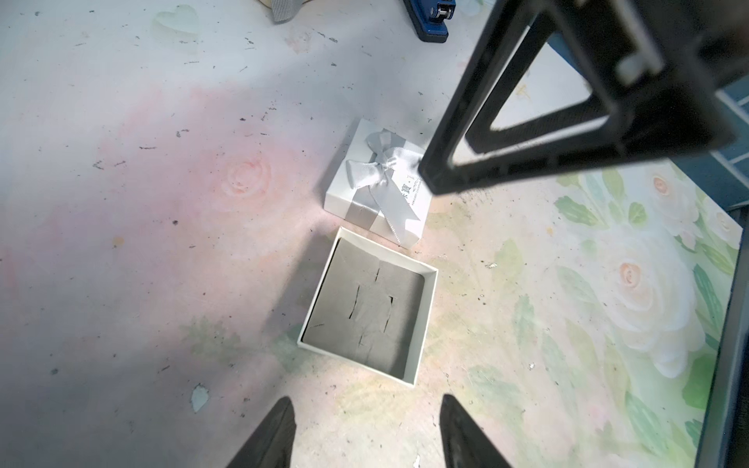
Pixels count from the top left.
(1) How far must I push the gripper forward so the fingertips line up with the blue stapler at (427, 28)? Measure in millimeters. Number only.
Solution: 296
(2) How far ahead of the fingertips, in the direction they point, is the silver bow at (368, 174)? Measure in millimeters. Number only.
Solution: 132
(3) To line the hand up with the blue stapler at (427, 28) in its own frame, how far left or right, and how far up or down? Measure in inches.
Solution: 3 to the right, then 6 up
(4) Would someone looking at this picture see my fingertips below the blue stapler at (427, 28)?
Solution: yes
